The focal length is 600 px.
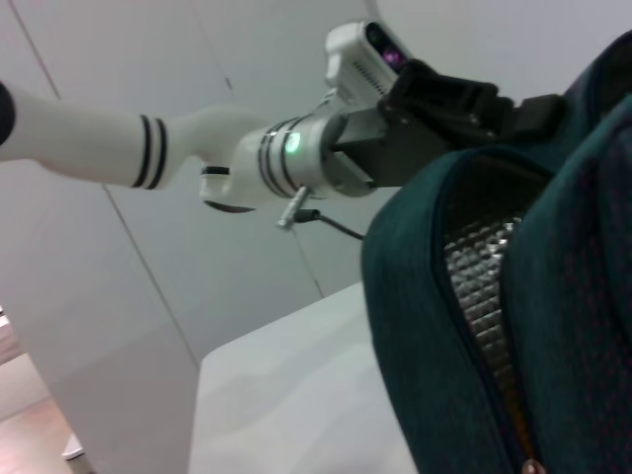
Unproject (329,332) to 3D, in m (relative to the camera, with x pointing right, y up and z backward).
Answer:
(0.007, -0.101, -0.646)

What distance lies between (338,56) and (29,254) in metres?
1.23

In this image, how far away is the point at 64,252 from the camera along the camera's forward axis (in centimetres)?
142.9

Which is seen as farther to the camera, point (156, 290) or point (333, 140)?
point (156, 290)

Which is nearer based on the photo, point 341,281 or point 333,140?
point 333,140

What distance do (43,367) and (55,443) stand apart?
3.992ft

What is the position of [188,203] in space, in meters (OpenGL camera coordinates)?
(-0.321, 0.085, -1.424)

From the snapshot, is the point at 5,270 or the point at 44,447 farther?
the point at 44,447

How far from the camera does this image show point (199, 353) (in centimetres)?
150.0

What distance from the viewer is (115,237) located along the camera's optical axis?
1430 mm

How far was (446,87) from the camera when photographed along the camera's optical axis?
1.099 ft

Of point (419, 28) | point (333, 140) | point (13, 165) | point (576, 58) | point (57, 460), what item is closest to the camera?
point (333, 140)

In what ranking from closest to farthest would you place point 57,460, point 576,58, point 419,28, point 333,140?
point 333,140
point 576,58
point 419,28
point 57,460

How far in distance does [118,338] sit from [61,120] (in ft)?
3.72

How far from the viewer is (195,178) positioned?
4.640 ft

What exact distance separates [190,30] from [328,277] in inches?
26.01

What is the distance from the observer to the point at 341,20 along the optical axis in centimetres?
137.1

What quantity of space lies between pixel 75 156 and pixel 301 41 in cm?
101.1

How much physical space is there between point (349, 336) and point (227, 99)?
91.6 cm

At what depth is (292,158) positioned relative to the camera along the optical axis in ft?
1.44

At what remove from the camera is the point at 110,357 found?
1486 mm

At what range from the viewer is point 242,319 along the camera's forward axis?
1.49 metres

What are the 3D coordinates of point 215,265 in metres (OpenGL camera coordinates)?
(-0.262, -0.063, -1.459)
